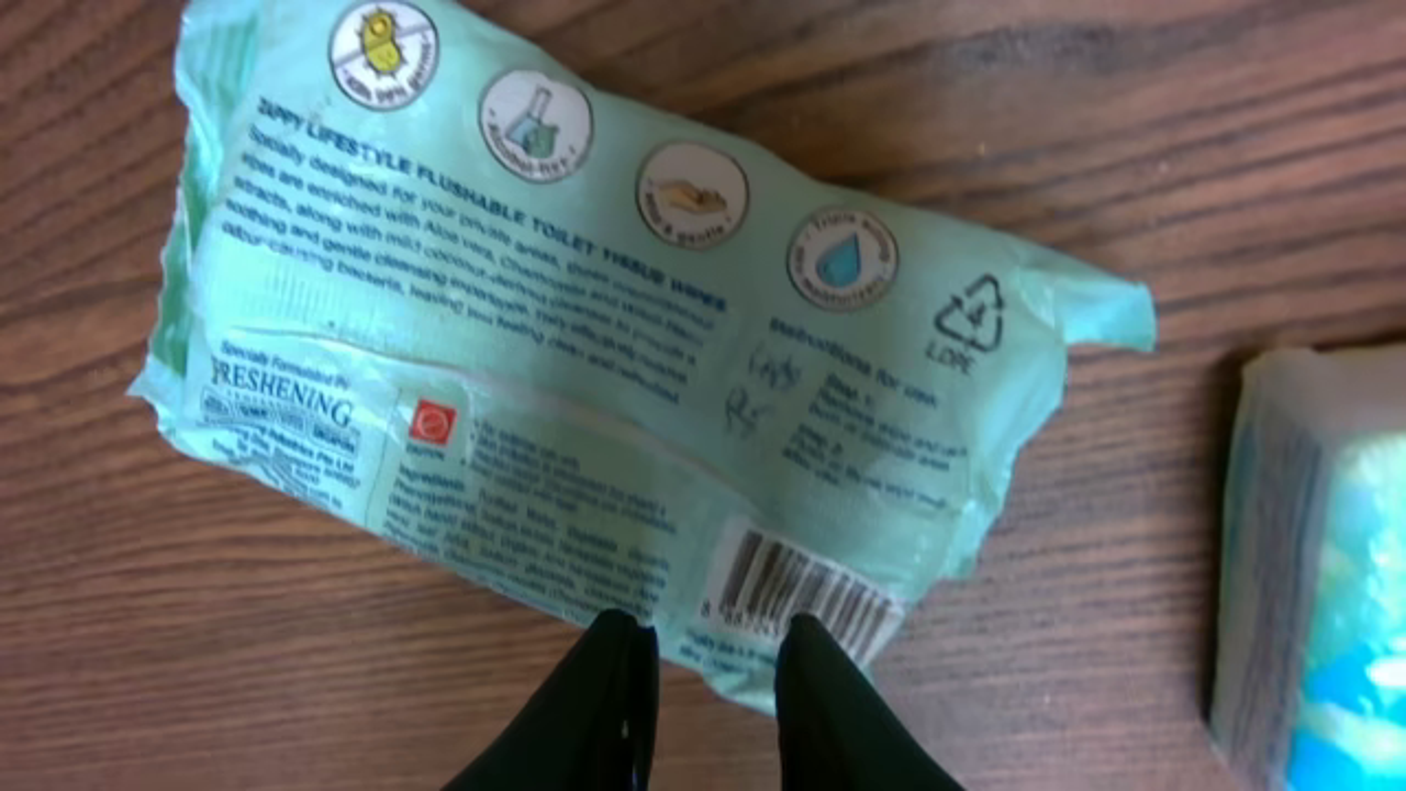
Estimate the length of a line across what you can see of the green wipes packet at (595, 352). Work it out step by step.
Physical size ≈ 12.4 cm
Edge pixels: (180, 182), (993, 516)
Size in the image = √((993 − 180)² + (516 − 182)²) = 879 px
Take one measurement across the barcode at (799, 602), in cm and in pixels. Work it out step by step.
Physical size ≈ 2.9 cm
Edge pixels: (714, 567), (887, 639)
Size in the image = √((887 − 714)² + (639 − 567)²) = 187 px
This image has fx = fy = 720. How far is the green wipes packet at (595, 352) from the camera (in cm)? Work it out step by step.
Depth = focal length × physical size ÷ size in the image = 720 × 12.4 ÷ 879 = 10.2 cm
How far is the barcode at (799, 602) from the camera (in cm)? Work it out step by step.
Depth = focal length × physical size ÷ size in the image = 720 × 2.9 ÷ 187 = 11.2 cm
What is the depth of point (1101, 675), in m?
0.12
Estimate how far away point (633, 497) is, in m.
0.10
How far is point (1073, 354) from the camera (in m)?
0.10
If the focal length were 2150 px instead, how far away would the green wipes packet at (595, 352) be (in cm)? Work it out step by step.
Depth = focal length × physical size ÷ size in the image = 2150 × 12.4 ÷ 879 = 30.3 cm
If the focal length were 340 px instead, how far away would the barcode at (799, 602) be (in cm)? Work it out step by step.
Depth = focal length × physical size ÷ size in the image = 340 × 2.9 ÷ 187 = 5.3 cm
